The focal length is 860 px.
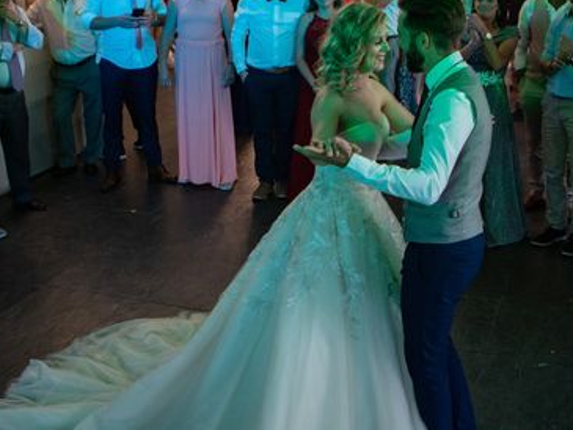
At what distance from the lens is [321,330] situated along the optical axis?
8.09 ft

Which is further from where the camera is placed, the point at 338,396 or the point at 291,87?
the point at 291,87

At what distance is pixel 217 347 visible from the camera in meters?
2.59

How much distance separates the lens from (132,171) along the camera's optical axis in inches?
241

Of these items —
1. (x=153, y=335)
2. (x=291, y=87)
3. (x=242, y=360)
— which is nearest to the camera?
(x=242, y=360)

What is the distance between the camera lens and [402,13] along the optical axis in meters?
2.34

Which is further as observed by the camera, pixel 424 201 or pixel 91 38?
pixel 91 38

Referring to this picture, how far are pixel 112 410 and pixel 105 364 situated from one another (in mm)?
548

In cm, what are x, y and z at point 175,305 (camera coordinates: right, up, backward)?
(-51, -42, -404)

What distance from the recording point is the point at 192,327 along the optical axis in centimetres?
353

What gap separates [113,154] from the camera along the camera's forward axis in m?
5.72

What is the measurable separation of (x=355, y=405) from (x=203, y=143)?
11.2ft

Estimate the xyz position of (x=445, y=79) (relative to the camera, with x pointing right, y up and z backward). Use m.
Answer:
(0.42, 0.36, -2.25)

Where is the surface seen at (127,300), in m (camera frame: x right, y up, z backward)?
(-0.74, -0.40, -4.08)

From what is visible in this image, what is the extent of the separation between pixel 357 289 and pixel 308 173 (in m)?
2.59

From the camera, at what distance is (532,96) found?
16.2 ft

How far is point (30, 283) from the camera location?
4.29 m

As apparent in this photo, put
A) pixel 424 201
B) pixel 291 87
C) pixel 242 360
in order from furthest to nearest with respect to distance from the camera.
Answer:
1. pixel 291 87
2. pixel 242 360
3. pixel 424 201

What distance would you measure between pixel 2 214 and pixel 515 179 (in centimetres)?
303

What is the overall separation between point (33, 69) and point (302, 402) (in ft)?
13.4

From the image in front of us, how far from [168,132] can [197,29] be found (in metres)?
1.89

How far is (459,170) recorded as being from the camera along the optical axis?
7.45ft

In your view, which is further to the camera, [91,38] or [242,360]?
[91,38]
